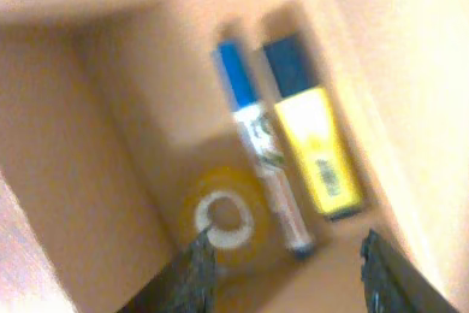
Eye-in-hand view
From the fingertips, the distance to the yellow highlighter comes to thirteen centimetres.
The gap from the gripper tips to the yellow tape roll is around fourteen centimetres.
